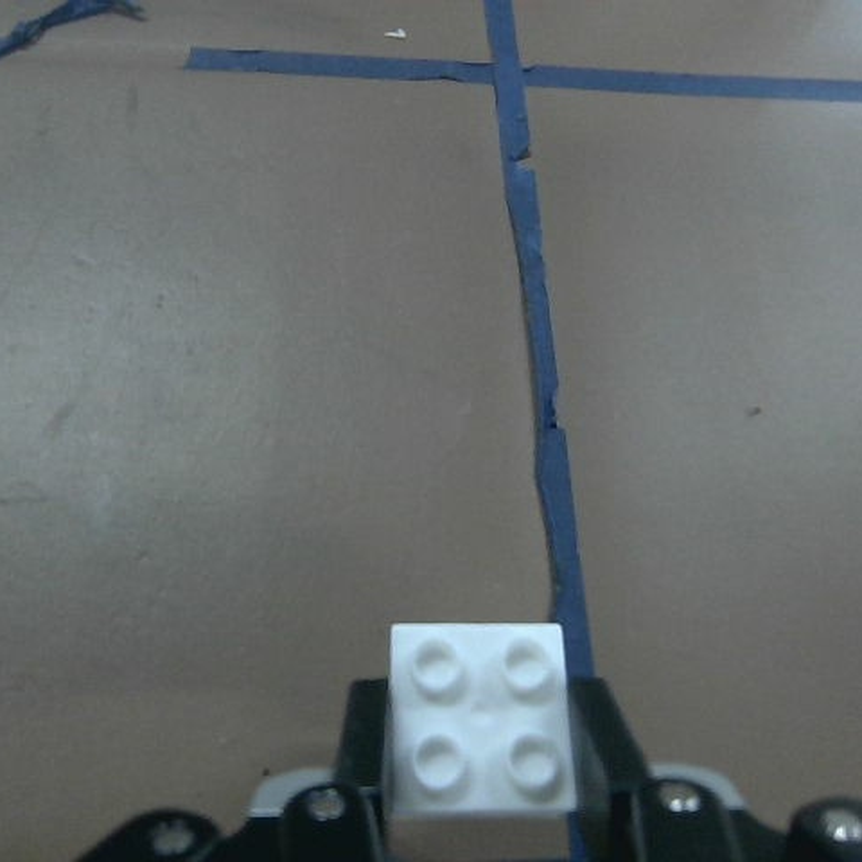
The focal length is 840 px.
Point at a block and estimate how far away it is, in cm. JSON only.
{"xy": [478, 704], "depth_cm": 14.8}
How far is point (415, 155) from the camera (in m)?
0.26
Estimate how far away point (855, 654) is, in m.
0.20
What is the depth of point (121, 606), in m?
0.19
